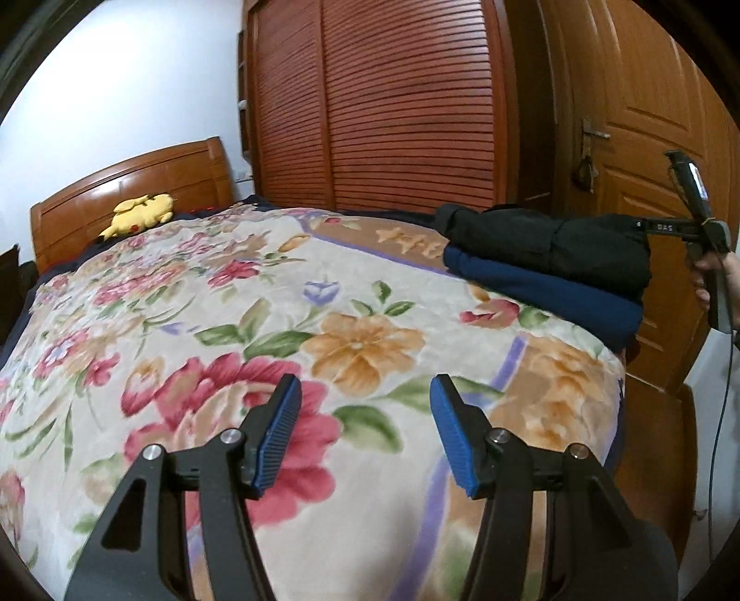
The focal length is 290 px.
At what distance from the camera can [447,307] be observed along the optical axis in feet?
1.363

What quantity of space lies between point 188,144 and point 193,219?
60.8cm

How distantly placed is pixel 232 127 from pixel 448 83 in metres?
1.651

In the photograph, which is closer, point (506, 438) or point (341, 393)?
point (506, 438)

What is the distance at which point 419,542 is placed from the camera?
147mm

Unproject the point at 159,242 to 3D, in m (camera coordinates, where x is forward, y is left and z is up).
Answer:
(1.041, 0.974, 0.299)

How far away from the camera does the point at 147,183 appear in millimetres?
1201

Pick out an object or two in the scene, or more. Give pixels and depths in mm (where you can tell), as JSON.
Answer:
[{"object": "wooden headboard", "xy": [134, 184]}, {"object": "navy folded garment", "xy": [541, 291], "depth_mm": 342}, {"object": "floral blanket", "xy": [194, 296], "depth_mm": 528}, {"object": "panelled wooden door", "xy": [656, 120]}]

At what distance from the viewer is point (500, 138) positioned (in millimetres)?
525

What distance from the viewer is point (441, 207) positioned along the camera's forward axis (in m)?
0.450

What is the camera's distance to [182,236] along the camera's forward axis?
106.6 cm

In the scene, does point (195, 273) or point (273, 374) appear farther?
point (195, 273)

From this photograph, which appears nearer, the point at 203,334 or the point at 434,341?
the point at 434,341

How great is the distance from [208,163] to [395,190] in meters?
1.395

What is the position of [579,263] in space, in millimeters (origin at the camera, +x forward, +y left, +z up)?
(294, -277, 57)

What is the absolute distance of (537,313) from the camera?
1.131ft

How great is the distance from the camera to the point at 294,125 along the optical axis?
1.060 m

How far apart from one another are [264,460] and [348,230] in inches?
25.43
